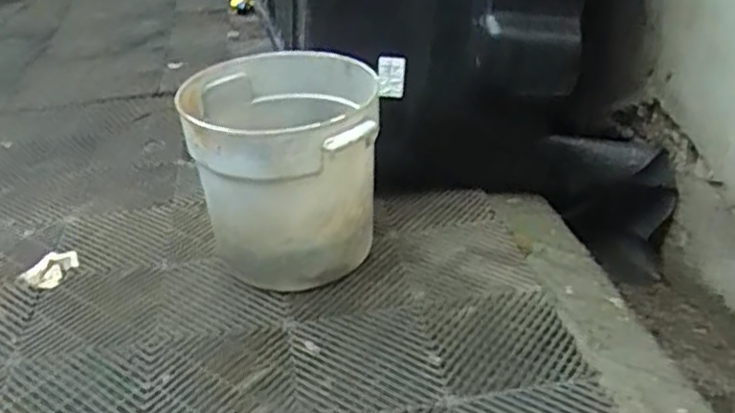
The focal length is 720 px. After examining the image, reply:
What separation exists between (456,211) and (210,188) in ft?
1.509

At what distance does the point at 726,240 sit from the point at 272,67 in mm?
843

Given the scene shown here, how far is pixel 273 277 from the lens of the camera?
3.750 ft

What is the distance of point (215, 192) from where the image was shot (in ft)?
3.666

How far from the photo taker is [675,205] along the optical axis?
4.427 feet

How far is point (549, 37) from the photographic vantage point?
1.200 meters

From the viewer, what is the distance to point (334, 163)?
1033 millimetres

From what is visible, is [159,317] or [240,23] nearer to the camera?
[159,317]

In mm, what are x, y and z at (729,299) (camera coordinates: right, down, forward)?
(652, 168, 1296)

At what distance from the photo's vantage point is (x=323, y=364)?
103.3 cm

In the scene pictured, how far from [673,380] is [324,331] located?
499 mm

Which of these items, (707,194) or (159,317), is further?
(707,194)

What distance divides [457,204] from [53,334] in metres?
0.727

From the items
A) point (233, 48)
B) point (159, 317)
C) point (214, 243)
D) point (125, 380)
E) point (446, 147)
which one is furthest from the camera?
point (233, 48)

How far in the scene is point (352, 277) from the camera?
3.906 ft

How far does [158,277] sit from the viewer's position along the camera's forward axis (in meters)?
1.220

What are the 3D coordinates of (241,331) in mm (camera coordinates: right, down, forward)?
(-191, 190, 1094)

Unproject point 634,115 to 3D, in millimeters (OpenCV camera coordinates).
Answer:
(525, -179, 1413)

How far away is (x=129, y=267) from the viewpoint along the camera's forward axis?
1265 mm

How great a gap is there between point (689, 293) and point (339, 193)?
75.3 cm

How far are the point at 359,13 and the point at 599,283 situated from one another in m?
0.632

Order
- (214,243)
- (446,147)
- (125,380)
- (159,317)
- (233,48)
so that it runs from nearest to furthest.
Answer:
1. (125,380)
2. (159,317)
3. (214,243)
4. (446,147)
5. (233,48)

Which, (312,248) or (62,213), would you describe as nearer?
(312,248)
